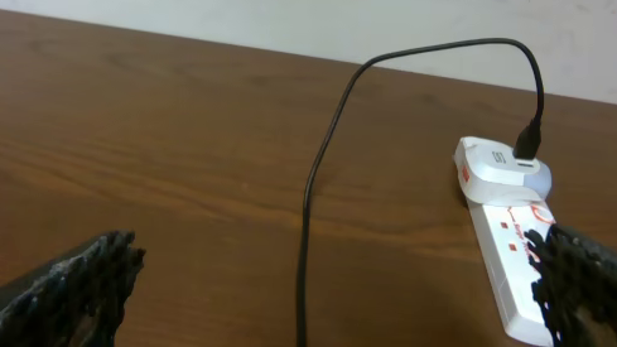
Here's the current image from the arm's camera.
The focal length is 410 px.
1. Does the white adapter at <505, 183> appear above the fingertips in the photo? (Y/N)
Y.
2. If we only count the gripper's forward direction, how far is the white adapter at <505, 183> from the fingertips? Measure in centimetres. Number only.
20.0
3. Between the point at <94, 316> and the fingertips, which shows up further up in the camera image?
The fingertips.
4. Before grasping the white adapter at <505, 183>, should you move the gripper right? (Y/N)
Y.
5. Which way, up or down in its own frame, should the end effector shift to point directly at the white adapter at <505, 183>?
down
